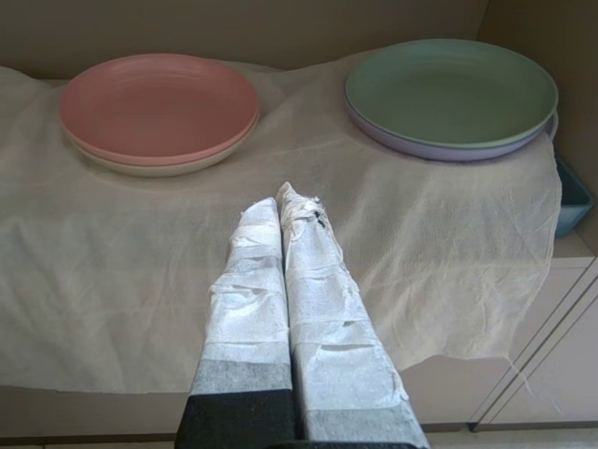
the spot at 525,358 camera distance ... 23.1 inches
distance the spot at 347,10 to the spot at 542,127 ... 11.7 inches
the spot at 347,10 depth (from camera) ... 23.8 inches
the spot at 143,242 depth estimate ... 15.4 inches
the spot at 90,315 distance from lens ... 16.5 inches
